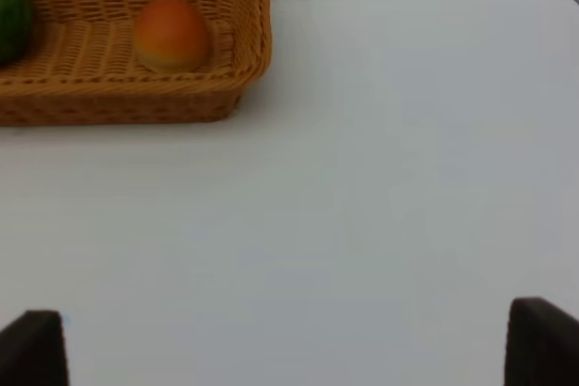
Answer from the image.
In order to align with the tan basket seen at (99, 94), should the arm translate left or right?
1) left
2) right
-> 1) left
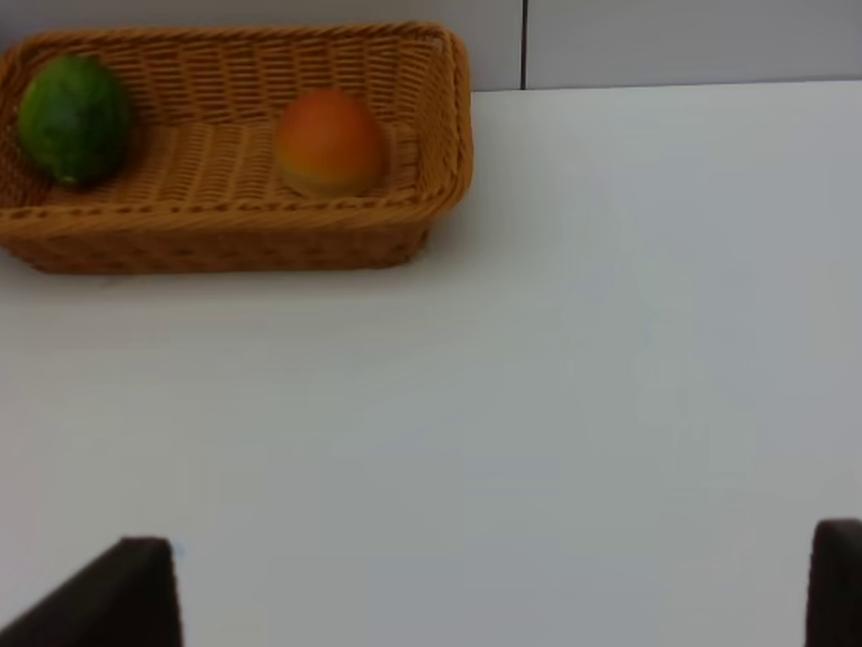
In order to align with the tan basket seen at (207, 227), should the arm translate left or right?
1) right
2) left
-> 2) left
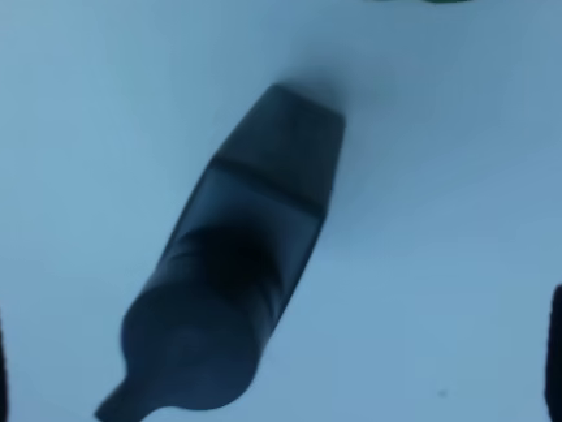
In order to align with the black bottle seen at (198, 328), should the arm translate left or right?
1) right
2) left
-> 2) left
